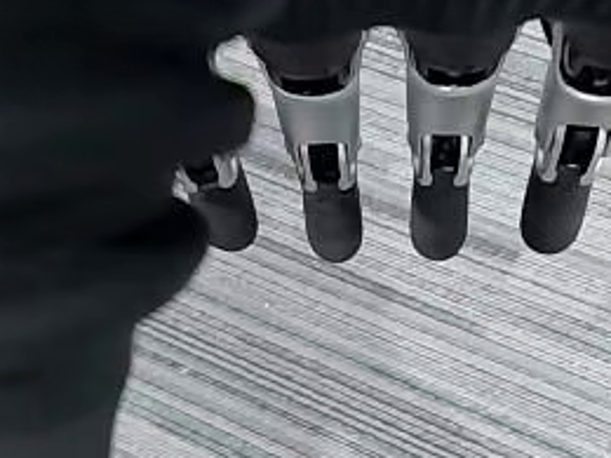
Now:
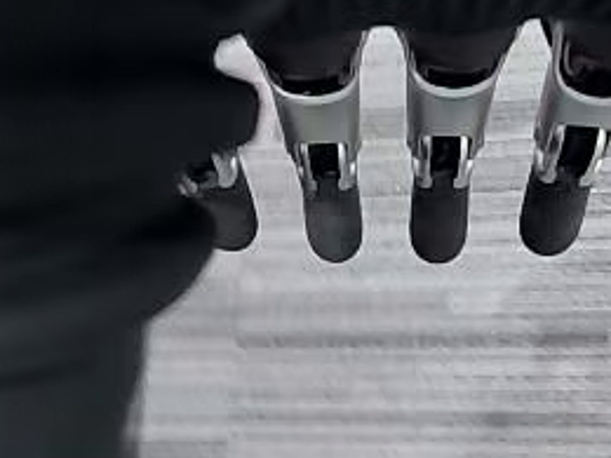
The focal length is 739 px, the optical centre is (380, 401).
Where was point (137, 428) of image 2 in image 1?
hidden
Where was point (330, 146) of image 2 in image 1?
on the gripper
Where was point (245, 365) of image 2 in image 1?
hidden
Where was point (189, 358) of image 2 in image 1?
hidden
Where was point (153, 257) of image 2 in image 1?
on the gripper
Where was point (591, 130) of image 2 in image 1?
on the gripper
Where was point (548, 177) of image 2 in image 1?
on the gripper
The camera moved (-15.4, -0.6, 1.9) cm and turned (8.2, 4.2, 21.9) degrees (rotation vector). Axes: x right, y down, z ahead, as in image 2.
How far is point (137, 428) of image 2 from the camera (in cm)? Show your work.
Match in image 1: hidden, so can't triangulate
Estimated depth ≈ 66.2 cm
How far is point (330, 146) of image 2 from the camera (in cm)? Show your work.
Match in image 1: it moves with the camera, so can't triangulate
Estimated depth ≈ 16.2 cm
